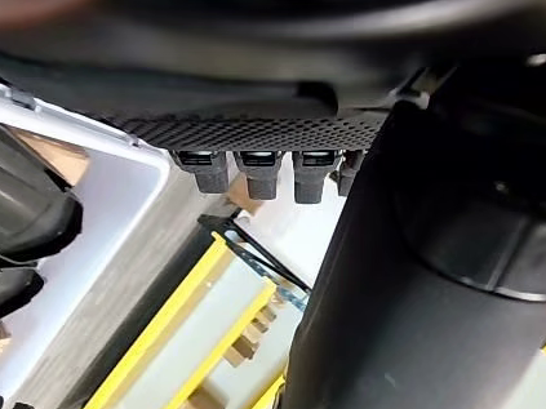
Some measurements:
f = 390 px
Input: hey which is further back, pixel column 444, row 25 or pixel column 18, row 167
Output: pixel column 18, row 167
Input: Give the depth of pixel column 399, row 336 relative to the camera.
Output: 5.3 cm
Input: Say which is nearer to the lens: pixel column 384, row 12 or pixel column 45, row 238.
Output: pixel column 384, row 12
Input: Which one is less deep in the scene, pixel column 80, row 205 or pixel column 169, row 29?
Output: pixel column 169, row 29
